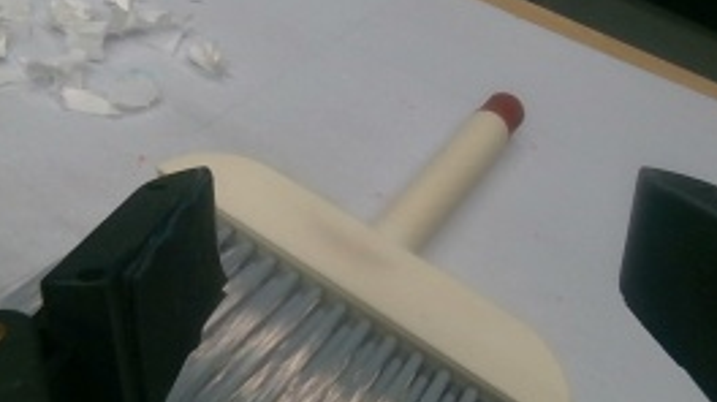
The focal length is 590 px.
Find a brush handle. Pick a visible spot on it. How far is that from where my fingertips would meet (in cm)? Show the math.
Where the fingertips would meet: pixel (420, 221), depth ≈ 11.2 cm
Brush handle: pixel (411, 218), depth ≈ 25.0 cm
Ahead = object depth - fingertip depth = 25.0 - 11.2 = 13.8 cm
Right of the fingertips ≈ 0.7 cm
Down from the fingertips ≈ 0.7 cm
Straight-line distance = √(ahead² + right² + down²) = √(13.8² + 0.7² + 0.7²) = 13.8 cm
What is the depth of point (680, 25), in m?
1.551
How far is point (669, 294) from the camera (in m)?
0.087
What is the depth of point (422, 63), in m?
0.363
